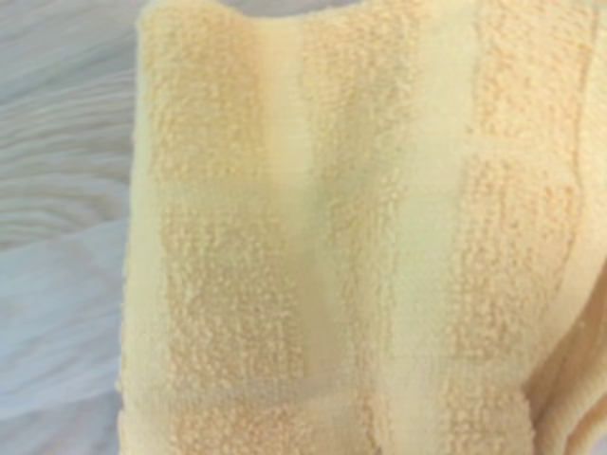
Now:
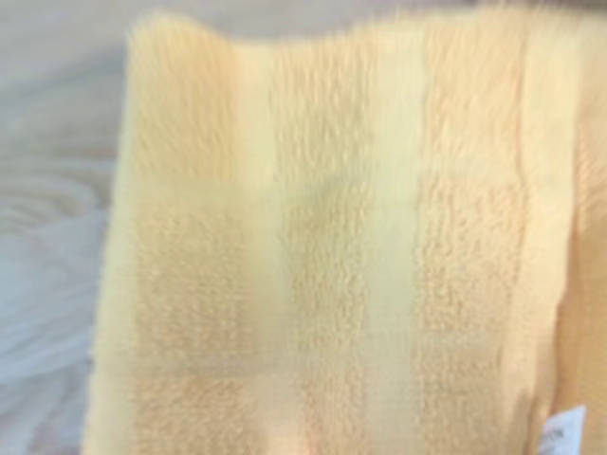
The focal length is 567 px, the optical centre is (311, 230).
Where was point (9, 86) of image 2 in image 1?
[28, 70]
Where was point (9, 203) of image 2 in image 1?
[35, 204]
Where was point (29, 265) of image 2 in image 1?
[61, 275]
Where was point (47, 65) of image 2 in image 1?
[71, 45]
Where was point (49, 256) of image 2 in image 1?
[82, 264]
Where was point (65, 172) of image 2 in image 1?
[96, 168]
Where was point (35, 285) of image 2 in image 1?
[68, 297]
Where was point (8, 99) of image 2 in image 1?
[28, 84]
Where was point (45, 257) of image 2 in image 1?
[78, 265]
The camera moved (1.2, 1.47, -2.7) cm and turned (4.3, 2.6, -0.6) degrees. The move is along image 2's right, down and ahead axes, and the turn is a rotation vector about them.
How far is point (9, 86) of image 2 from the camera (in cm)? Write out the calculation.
Same point in image 1: (28, 70)
Lens distortion: small
Corrected for the turn = (28, 70) rotated by (-4.3, -2.6, 0.6) degrees = (2, 109)
Parallax in y = 109 - 86 = 23 px
Pixels from centre = 109 - 230 = -121 px
Depth = (focal length × move down - pixels from centre × move ahead) / parallax = (567 × 1.47 - (-121) × (-2.7)) / 23 = (833.49 - 326.7) / 23 = 506.79 / 23 = 22.0 cm
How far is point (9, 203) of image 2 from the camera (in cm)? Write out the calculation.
Same point in image 1: (35, 204)
Lens distortion: small
Corrected for the turn = (35, 204) rotated by (-4.3, -2.6, 0.6) degrees = (3, 243)
Parallax in y = 243 - 203 = 40 px
Pixels from centre = 243 - 230 = 13 px
Depth = (focal length × move down - pixels from centre × move ahead) / parallax = (567 × 1.47 - 13 × (-2.7)) / 40 = (833.49 - (-35.1)) / 40 = 868.59 / 40 = 21.7 cm
